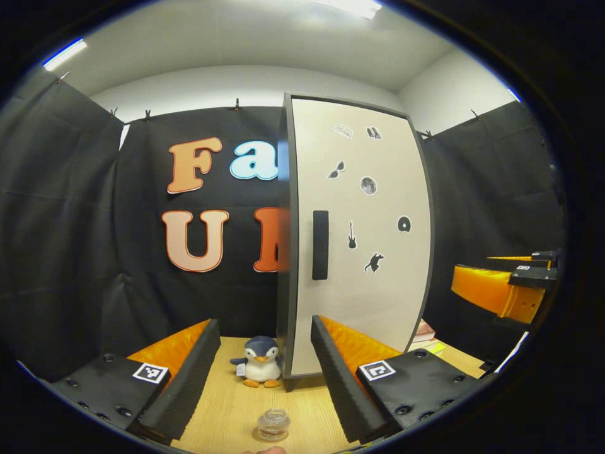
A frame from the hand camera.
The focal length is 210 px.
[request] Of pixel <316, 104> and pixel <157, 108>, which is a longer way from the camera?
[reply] pixel <157, 108>
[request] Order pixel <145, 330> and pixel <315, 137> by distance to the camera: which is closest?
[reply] pixel <315, 137>
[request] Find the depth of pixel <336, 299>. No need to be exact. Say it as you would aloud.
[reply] four hundred fourteen millimetres
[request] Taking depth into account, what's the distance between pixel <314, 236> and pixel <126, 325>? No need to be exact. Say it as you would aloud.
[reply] nine hundred eighty-four millimetres
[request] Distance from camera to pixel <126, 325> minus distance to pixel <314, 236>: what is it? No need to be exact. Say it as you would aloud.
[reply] one hundred ninety-four millimetres
